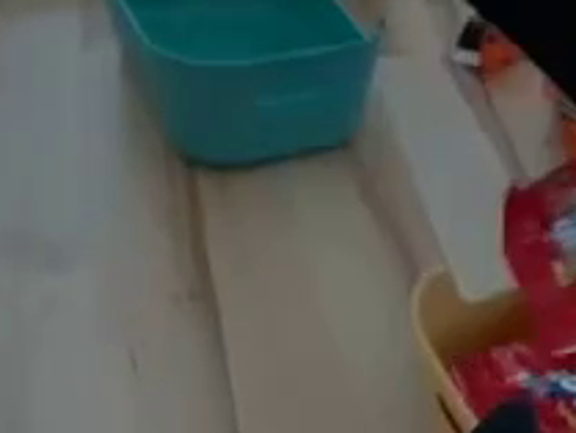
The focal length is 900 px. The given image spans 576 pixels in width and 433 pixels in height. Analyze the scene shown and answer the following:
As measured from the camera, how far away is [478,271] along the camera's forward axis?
35.8 centimetres

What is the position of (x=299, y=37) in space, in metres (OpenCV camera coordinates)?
(0.008, -0.091, 0.474)

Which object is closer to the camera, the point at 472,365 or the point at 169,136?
the point at 472,365

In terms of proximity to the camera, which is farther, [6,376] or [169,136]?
[169,136]

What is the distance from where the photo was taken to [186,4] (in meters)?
0.498

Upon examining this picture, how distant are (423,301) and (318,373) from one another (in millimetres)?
69

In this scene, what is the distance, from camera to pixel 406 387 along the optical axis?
31.5cm

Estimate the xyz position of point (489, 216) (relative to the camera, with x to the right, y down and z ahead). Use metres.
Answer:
(0.088, 0.000, 0.386)

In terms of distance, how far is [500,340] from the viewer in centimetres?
29.6

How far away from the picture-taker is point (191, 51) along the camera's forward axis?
1.567ft

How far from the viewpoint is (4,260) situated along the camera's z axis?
0.366 metres

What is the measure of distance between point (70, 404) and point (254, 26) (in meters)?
0.243

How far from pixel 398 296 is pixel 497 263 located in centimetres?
4.6

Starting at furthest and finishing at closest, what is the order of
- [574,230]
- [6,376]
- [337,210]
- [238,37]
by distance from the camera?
1. [238,37]
2. [337,210]
3. [6,376]
4. [574,230]

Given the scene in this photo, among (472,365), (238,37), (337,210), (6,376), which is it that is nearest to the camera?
(472,365)

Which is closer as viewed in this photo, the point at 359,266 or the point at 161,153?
the point at 359,266

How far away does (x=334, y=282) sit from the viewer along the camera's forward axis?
0.355 m

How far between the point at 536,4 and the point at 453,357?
0.380 feet

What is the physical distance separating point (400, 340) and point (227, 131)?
11.8cm

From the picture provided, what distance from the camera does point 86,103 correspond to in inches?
17.45

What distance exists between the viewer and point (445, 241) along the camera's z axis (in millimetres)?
373

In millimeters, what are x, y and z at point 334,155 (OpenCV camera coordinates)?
(23, -27, 417)

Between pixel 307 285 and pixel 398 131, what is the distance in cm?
11.2
